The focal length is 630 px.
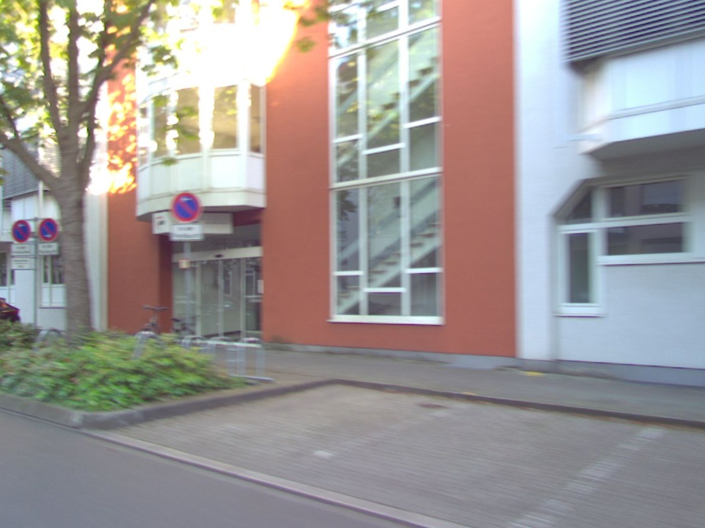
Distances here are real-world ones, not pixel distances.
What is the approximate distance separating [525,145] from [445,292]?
9.53ft

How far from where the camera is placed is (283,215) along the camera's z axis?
14.5m

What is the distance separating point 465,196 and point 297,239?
13.7ft

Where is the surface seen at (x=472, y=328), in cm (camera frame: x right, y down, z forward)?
(216, 114, 1152)

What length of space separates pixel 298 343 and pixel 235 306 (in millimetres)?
6197

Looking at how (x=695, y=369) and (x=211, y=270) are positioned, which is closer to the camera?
(x=695, y=369)

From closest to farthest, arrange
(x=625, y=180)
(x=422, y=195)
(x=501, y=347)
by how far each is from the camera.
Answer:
(x=625, y=180) < (x=501, y=347) < (x=422, y=195)

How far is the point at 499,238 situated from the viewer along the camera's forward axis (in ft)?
36.9

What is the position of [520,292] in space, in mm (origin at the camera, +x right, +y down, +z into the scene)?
(2868, 483, 11046)

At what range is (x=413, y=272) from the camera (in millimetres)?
12434

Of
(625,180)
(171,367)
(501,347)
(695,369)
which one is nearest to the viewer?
(171,367)

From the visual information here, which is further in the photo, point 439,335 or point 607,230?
point 439,335

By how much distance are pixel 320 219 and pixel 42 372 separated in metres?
7.10

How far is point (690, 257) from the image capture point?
952 centimetres

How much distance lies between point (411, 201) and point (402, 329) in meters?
3.40

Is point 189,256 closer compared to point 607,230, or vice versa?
point 607,230

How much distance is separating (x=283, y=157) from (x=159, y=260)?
532cm

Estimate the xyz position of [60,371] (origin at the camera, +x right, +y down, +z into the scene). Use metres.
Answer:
(-3.81, 1.37, 7.94)

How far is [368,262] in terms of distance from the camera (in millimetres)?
15202

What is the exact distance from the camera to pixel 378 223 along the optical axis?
15020 mm

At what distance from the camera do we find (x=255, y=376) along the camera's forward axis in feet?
34.6

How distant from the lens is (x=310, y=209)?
45.8ft

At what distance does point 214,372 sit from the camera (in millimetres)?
8950
